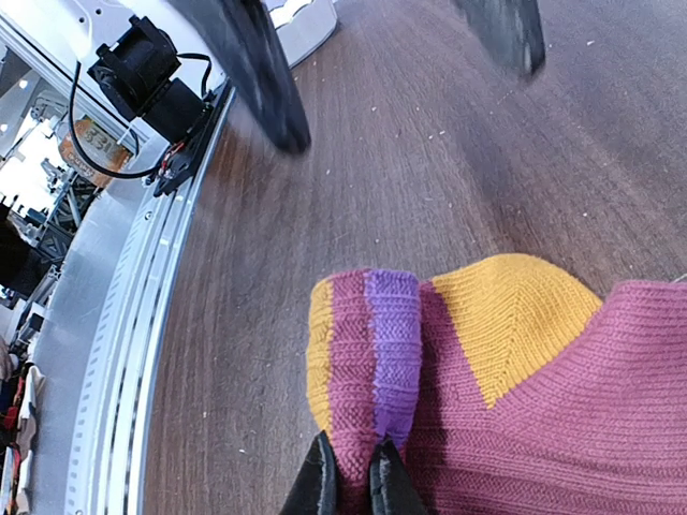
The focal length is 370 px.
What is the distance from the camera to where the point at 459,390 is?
0.090 meters

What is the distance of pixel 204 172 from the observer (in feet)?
0.966

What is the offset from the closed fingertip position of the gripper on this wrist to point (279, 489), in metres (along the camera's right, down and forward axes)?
(-0.026, 0.027, 0.014)

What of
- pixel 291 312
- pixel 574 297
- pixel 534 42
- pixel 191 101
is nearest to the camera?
pixel 534 42

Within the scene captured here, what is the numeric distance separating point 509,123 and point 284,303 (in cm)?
11.8

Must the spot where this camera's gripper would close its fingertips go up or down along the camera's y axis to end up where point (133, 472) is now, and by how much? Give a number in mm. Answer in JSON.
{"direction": "down", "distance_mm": 68}

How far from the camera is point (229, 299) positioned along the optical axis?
0.176 metres

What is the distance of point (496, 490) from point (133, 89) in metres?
0.398

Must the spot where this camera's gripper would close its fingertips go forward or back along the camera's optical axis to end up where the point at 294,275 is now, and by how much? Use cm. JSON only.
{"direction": "forward", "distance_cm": 6.4}

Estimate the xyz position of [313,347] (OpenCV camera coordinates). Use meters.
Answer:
(-0.009, 0.024, 0.093)

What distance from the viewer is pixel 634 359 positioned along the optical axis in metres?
0.063

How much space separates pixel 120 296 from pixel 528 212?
30.8 cm

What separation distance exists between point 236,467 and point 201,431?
3.1 cm

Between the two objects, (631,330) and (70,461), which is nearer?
(631,330)

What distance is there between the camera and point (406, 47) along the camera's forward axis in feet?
0.674

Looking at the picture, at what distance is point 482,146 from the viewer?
0.131 meters

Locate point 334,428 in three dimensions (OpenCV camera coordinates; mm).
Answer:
(-3, 40, 77)

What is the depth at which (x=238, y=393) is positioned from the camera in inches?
5.51

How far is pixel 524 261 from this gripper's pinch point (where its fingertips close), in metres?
0.072

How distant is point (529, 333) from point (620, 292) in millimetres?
26

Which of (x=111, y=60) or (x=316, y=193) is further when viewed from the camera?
(x=111, y=60)

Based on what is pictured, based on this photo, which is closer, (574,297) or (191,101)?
(574,297)

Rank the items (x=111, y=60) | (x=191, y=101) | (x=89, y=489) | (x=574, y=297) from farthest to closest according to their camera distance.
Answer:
(x=191, y=101)
(x=111, y=60)
(x=89, y=489)
(x=574, y=297)

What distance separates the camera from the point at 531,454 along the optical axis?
0.070 meters

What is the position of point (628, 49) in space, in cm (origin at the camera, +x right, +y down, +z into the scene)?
(12.1, -8.9, 10.7)

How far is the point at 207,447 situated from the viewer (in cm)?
13.4

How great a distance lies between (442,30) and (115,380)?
0.321 metres
